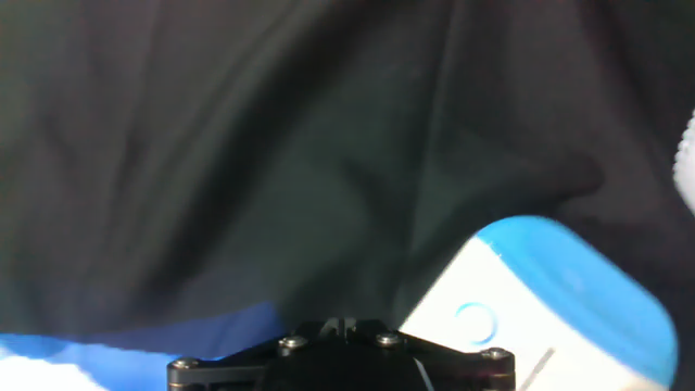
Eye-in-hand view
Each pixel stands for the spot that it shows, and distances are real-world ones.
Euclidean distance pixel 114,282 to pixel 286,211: 12.4 cm
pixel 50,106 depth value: 33.6 cm
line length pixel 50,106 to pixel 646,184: 40.9 cm
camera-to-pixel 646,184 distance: 33.5 cm
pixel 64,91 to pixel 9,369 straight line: 19.2 cm
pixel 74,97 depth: 33.6 cm
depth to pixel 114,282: 33.2 cm
